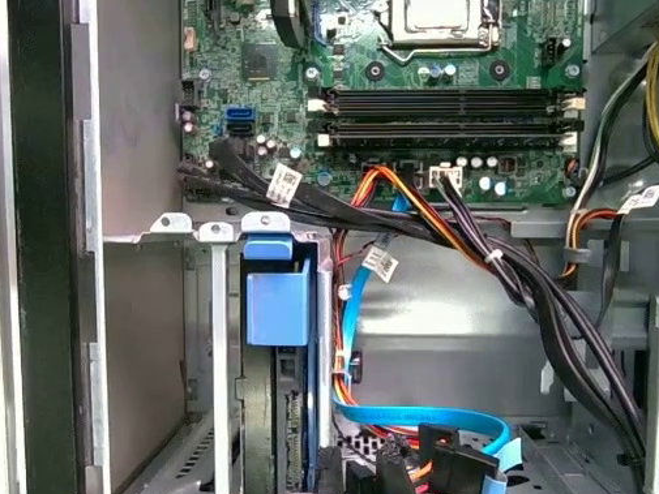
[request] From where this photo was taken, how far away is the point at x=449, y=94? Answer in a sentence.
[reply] Its depth is about 31.1 cm.
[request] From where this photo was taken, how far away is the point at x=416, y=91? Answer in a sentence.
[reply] Its depth is about 31.2 cm.
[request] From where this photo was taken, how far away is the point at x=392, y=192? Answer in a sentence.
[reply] Its depth is about 31.8 cm.
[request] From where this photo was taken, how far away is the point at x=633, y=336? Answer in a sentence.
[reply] Its depth is about 31.8 cm.
